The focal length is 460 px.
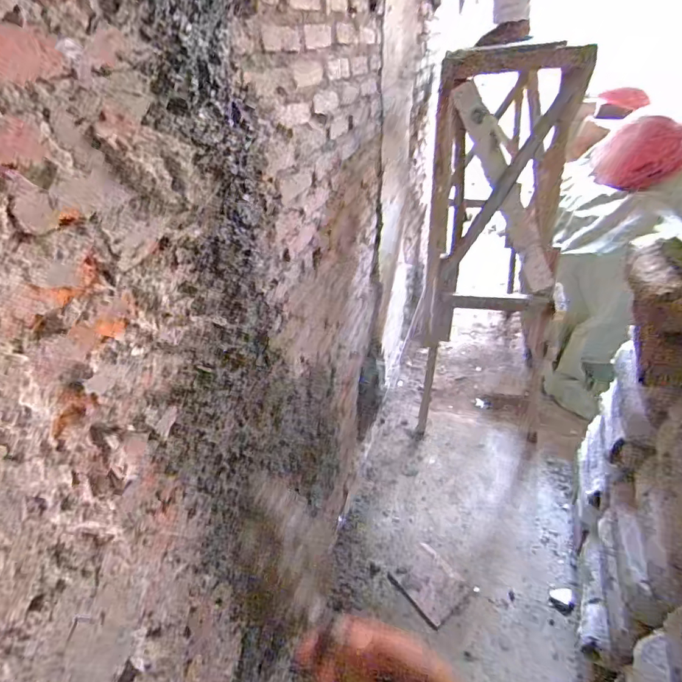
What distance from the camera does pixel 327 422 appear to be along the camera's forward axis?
1373 millimetres

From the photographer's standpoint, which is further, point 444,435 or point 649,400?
point 444,435

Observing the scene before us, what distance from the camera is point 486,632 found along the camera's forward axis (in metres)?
1.353

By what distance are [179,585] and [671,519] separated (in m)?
1.031

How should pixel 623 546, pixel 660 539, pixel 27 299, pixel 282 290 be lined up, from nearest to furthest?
pixel 27 299, pixel 282 290, pixel 660 539, pixel 623 546

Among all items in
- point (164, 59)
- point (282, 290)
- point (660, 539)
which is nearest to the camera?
point (164, 59)

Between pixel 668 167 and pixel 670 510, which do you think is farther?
pixel 668 167

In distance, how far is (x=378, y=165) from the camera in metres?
1.488

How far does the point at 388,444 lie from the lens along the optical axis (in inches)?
79.92

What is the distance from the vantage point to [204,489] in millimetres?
755

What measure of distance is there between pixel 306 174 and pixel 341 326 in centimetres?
57.3

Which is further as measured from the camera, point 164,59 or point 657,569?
point 657,569

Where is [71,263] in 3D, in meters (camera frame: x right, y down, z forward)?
(-0.261, -0.075, 0.442)

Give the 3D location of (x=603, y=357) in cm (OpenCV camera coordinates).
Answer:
(119.0, 7.3, 207.1)

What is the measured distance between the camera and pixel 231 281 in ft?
2.321

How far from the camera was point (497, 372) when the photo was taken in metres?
2.453

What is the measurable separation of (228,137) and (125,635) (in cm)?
69.0

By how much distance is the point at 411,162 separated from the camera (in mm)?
2022

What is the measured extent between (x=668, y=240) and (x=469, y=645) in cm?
126.5

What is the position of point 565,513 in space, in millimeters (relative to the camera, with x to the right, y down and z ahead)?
(826, 636, 1679)

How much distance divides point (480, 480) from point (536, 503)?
0.218 meters

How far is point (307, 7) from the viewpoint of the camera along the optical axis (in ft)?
2.724

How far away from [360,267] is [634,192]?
1535 mm
